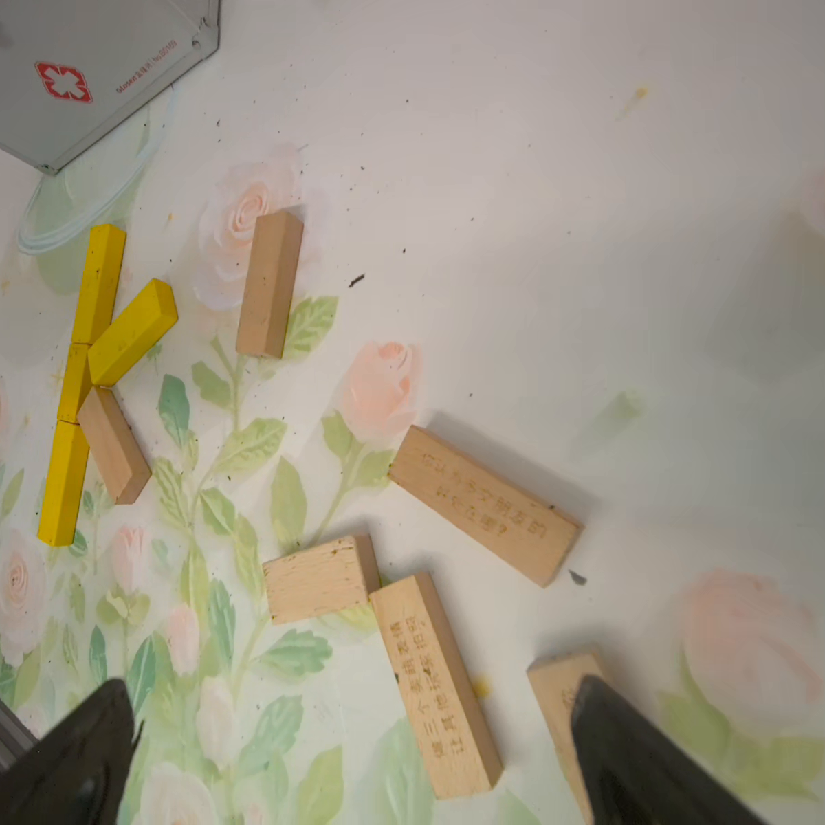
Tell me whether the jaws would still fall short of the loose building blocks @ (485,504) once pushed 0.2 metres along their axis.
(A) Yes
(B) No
B
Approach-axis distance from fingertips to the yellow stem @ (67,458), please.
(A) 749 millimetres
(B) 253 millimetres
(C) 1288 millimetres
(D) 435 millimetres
B
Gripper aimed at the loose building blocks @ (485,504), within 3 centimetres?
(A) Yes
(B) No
B
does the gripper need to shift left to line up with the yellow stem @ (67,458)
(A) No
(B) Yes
B
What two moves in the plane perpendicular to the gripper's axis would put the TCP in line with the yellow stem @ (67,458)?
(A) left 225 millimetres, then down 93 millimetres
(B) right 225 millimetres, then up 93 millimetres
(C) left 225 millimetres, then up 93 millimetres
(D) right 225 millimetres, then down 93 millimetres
A
